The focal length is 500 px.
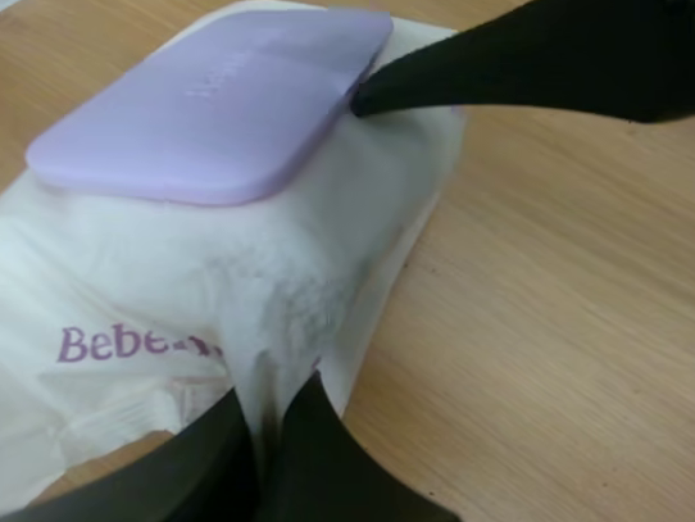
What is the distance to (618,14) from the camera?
89 mm

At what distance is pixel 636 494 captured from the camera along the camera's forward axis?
0.190 metres

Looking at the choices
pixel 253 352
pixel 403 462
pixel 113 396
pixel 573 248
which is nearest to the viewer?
pixel 253 352

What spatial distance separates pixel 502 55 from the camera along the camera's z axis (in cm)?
9.9

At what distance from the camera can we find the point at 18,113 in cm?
24.3

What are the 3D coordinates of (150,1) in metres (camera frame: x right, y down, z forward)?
(-0.116, -0.153, 0.288)

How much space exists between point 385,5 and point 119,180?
25.9 cm

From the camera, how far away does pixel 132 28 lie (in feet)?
0.909

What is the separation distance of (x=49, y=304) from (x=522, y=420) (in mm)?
171

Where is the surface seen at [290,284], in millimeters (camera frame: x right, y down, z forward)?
(-11, 4, 94)

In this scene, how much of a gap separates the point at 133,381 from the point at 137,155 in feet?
0.167

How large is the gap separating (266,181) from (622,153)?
0.239m

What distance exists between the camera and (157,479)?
65 mm

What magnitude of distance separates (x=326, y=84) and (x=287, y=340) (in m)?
0.069

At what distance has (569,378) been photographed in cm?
20.8

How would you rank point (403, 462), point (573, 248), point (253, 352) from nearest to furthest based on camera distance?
point (253, 352), point (403, 462), point (573, 248)

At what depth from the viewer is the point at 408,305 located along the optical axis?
0.711 feet

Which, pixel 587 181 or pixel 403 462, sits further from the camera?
pixel 587 181

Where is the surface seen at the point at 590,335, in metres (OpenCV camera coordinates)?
(0.106, 0.032, 0.218)

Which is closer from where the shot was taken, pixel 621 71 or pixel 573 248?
pixel 621 71

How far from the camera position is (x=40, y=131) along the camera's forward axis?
0.239 m

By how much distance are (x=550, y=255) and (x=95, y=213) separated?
19.8 centimetres

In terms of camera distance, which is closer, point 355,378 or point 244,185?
point 244,185
